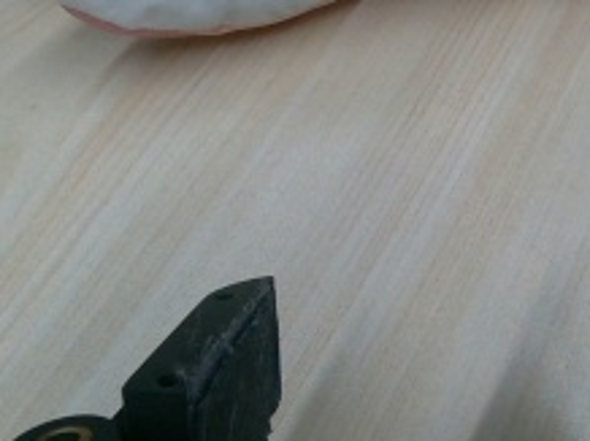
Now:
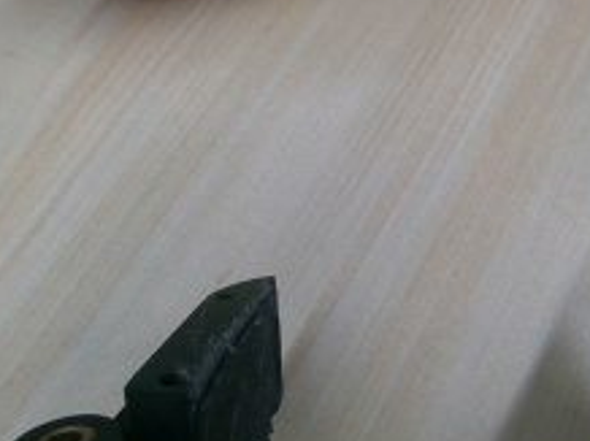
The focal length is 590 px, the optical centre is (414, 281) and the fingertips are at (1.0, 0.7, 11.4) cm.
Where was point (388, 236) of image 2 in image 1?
[379, 275]
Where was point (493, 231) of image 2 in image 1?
[476, 271]
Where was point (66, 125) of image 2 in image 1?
[83, 173]
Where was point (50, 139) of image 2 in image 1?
[68, 186]
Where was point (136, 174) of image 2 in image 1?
[147, 218]
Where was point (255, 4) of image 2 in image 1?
[258, 61]
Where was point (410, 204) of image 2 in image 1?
[399, 245]
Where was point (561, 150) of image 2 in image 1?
[539, 194]
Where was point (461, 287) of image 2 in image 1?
[446, 322]
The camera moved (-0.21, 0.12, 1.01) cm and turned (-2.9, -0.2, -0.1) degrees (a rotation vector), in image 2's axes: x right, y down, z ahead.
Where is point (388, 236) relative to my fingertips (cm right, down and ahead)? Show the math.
In image 1: (379, 275)
Lens distortion: small
With the camera's turn undone = (379, 275) rotated by (2.9, 0.2, 0.1) degrees = (381, 245)
Shift in y = 245 − 236 = 9 px, too small to triangulate
Depth ≈ 12.3 cm
Right of the camera = (x − centre x) × depth ÷ focal length = (388 − 414) × 12.3 ÷ 590 = -0.5 cm
Down from the camera = (y − centre y) × depth ÷ focal length = (236 − 281) × 12.3 ÷ 590 = -0.9 cm
Offset = (right, down, depth) − fingertips = (-0.5, -0.9, 12.3) − (1.0, 0.7, 11.4) = (-1.5, -1.6, 0.9) cm
Between the fingers? maybe
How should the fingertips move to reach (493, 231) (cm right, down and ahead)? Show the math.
In image 1: (476, 271)
Lens distortion: small
With the camera's turn undone = (476, 271) rotated by (2.9, 0.2, 0.1) degrees = (478, 241)
Shift in x = 478 − 493 = -15 px
Pixels from centre = 478 − 414 = 64 px
Depth = (focal length × move right − pixels from centre × move ahead) ÷ shift = (590 × (-0.21) − 64 × 1.01) ÷ (-15) = (-123.9 − 64.64) ÷ (-15) = -188.54 ÷ (-15) = 12.6 cm
Right of the camera = (x − centre x) × depth ÷ focal length = (493 − 414) × 12.6 ÷ 590 = 1.7 cm
Down from the camera = (y − centre y) × depth ÷ focal length = (231 − 281) × 12.6 ÷ 590 = -1.1 cm
Offset = (right, down, depth) − fingertips = (1.7, -1.1, 12.6) − (1.0, 0.7, 11.4) = (0.7, -1.8, 1.2) cm
Between the fingers? no
